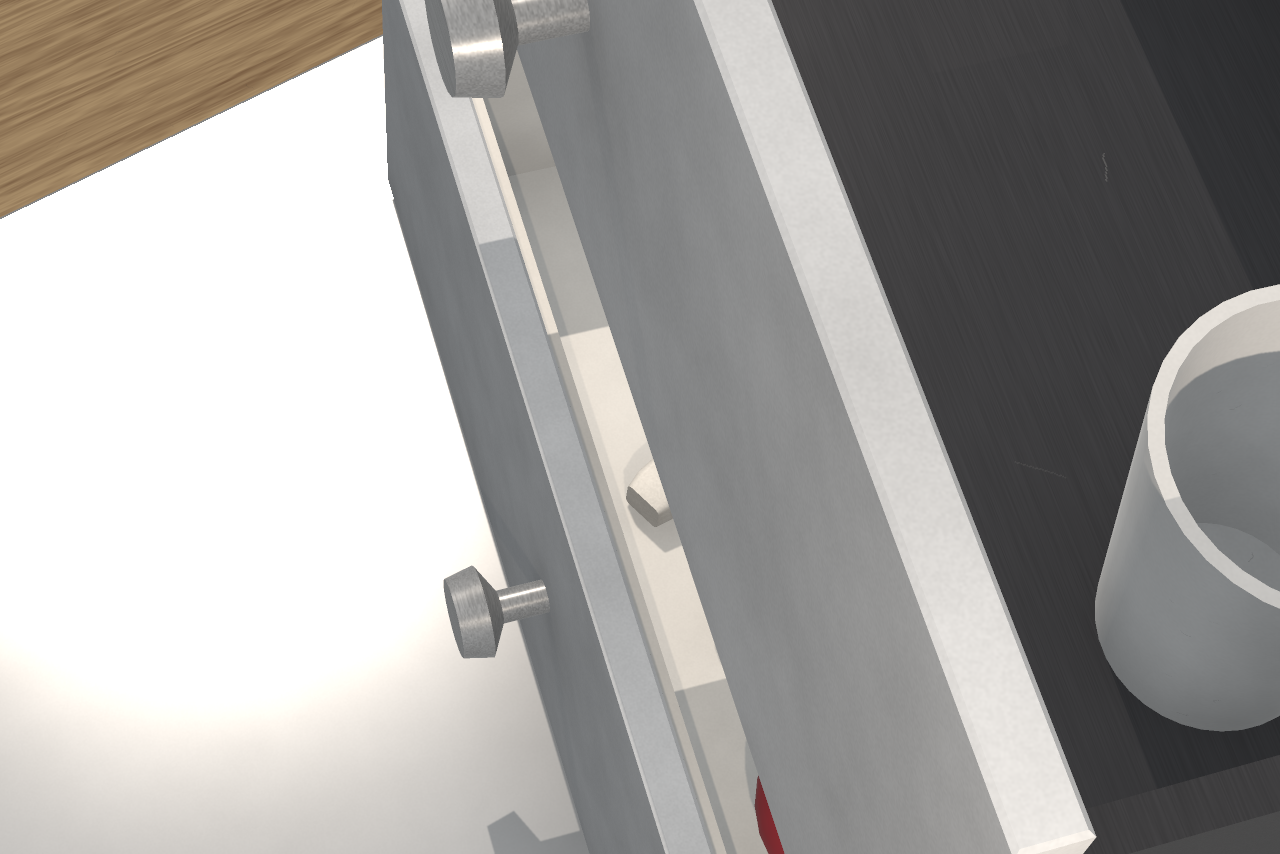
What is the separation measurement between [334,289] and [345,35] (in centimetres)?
111.9

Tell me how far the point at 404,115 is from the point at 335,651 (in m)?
0.174

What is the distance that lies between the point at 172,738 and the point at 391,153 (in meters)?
0.212

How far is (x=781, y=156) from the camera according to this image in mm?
378

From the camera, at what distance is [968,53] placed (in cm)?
55.7

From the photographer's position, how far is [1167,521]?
42.4 cm

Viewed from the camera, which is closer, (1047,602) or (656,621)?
(1047,602)

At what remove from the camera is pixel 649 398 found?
0.497m

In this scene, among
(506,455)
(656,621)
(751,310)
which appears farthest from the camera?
(656,621)

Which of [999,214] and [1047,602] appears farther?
[999,214]

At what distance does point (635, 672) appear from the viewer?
655 mm

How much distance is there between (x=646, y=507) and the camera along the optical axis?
81.7 cm

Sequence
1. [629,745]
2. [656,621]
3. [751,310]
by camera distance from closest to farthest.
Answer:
[751,310]
[629,745]
[656,621]

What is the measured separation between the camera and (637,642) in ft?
2.160

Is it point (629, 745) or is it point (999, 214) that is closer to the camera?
point (999, 214)

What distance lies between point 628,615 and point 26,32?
139.6cm

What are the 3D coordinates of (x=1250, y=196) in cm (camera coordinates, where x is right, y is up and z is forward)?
(13.4, 5.1, 54.6)

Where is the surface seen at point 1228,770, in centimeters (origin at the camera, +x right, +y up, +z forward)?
(8.7, -5.1, 36.8)

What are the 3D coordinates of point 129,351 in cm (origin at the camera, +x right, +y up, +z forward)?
(-17.4, 2.6, 84.9)

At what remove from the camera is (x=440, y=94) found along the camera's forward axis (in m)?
0.731

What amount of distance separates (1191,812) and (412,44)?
0.438 m

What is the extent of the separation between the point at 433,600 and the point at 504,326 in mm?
149

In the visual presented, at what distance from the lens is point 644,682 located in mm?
654
